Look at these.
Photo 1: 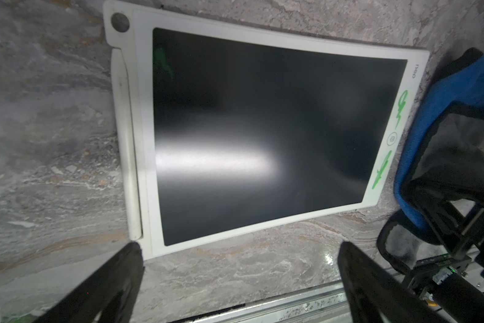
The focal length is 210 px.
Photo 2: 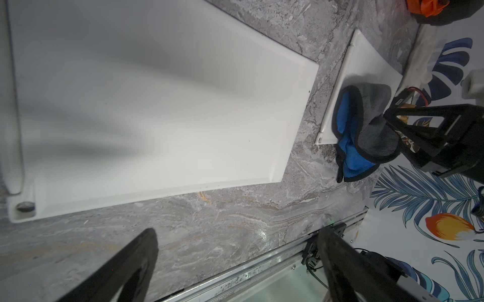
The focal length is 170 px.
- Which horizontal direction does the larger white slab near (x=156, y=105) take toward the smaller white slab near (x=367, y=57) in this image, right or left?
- Right
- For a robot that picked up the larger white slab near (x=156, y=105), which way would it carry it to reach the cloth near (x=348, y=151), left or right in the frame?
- Right
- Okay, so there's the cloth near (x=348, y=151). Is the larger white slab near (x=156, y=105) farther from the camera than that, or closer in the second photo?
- Closer
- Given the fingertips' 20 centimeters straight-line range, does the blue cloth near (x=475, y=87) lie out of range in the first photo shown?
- Yes
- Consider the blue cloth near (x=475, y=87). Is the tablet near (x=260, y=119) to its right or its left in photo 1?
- Left
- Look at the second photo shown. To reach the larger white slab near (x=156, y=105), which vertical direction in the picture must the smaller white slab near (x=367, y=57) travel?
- Down
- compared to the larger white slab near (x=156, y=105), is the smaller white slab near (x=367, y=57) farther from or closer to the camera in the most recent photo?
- Farther
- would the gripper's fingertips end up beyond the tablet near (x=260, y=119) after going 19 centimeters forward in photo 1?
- Yes
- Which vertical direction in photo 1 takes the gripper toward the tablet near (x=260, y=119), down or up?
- Up
